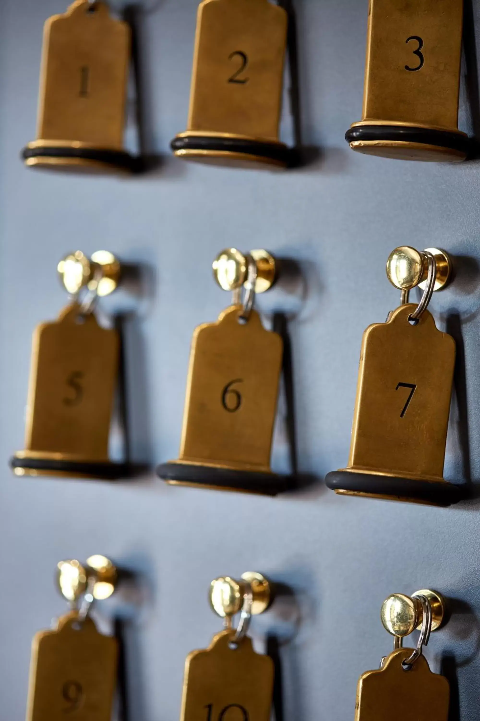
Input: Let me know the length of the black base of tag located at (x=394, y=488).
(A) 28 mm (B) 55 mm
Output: (B)
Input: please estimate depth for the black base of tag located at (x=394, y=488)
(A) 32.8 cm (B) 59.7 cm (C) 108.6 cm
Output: (B)
